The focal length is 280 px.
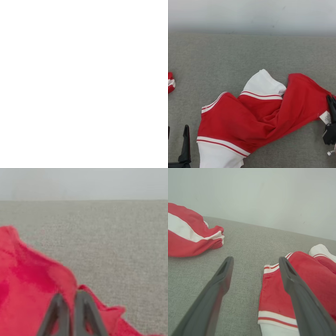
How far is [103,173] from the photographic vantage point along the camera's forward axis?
51.9 centimetres

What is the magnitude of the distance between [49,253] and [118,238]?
0.215 ft

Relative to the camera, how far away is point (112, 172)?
20.27 inches

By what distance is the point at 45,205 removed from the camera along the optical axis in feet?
1.15

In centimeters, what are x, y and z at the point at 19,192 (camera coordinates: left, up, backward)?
(12.7, 11.5, -56.4)

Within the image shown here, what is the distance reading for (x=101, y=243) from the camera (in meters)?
0.26

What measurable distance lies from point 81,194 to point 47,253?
1.045ft

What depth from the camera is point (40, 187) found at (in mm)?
551

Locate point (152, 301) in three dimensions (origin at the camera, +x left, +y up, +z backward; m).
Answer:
(-0.047, -0.034, -0.189)

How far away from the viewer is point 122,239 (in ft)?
0.85

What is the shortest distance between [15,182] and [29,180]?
0.099 feet

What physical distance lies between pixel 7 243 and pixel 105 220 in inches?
5.39

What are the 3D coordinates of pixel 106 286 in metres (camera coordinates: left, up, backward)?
(-0.016, -0.026, -0.205)

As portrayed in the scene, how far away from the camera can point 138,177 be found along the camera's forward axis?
51.2 centimetres

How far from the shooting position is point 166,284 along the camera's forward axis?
202mm

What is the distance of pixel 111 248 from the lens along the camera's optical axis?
0.25 metres
